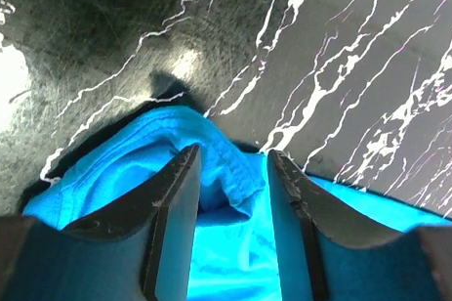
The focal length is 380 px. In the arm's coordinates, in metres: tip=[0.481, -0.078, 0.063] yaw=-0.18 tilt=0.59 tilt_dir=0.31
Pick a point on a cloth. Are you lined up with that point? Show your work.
Cloth: pixel (233, 291)
Where the gripper would land: (184, 95)
Gap right in the image ~ 0.023 m
Gap up in the image ~ -0.179 m
Image right, in the arm's axes = (cos(yaw), sin(yaw)) = (cos(-0.18), sin(-0.18)) = (0.984, -0.179)
Image up, in the arm's axes = (-sin(yaw), cos(yaw)) = (0.179, 0.984)
Move = gap right * image right + gap up * image up = 0.023 * (0.984, -0.179) + (-0.179) * (0.179, 0.984) = (-0.009, -0.180) m
Goal = tip + move = (0.481, -0.078) + (-0.009, -0.180) = (0.472, -0.258) m
Length of the move = sqrt((-0.009)**2 + (-0.180)**2) = 0.180 m
Lined up (within 0.02 m)? 0.180 >= 0.02, so no
